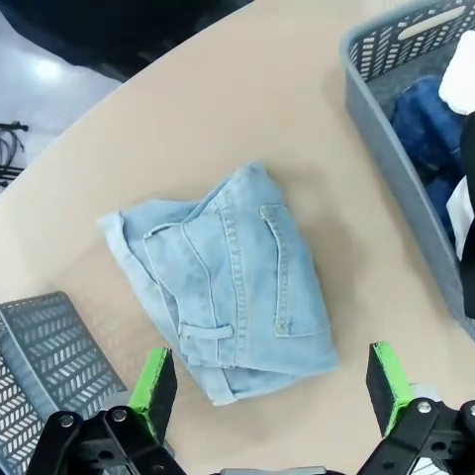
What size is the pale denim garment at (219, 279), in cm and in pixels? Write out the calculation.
Physical span ≈ 21.5 cm
Edge pixels: (191, 202), (262, 393)
Apparent span = √((262 − 191)² + (393 − 202)²) = 204 px
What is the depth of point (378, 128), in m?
0.245
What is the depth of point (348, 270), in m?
0.368
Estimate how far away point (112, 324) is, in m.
0.416
